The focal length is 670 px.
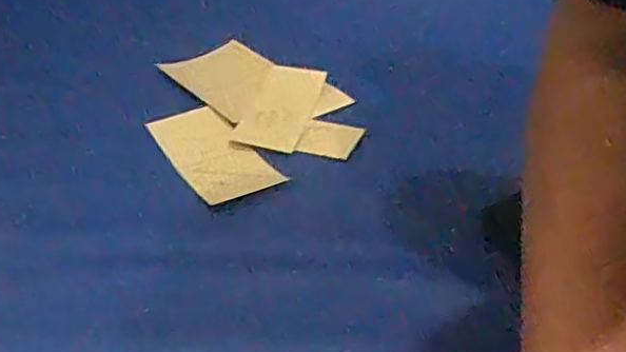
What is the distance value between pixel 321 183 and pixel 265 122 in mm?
122

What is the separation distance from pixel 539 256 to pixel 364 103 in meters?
0.447

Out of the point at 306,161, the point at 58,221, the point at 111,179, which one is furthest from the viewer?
the point at 306,161

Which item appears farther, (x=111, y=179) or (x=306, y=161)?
(x=306, y=161)

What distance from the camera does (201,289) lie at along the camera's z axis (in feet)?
1.840

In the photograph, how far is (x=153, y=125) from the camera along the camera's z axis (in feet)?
2.356

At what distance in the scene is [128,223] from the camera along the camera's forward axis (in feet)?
1.937

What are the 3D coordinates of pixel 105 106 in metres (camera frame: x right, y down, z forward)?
(-0.226, -0.075, 0.730)

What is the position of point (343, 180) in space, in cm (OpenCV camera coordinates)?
(3.0, 0.5, 66.8)

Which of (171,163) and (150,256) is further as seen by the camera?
(171,163)

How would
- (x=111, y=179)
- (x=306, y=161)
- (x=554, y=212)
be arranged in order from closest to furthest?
1. (x=554, y=212)
2. (x=111, y=179)
3. (x=306, y=161)

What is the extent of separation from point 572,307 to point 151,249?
1.189 feet

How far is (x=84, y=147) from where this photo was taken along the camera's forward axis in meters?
0.683

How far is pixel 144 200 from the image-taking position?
2.020ft

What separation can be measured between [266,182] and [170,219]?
0.108 metres

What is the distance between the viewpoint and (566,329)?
341 millimetres

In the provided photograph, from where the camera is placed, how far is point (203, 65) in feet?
2.789

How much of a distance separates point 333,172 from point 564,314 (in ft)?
1.187

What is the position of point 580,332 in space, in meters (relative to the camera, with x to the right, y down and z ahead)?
(0.134, 0.078, 0.337)

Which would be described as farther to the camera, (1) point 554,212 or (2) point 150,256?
(2) point 150,256

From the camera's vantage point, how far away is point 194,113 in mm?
754

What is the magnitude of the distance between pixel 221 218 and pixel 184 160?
0.103 m

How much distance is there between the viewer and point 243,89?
793 mm
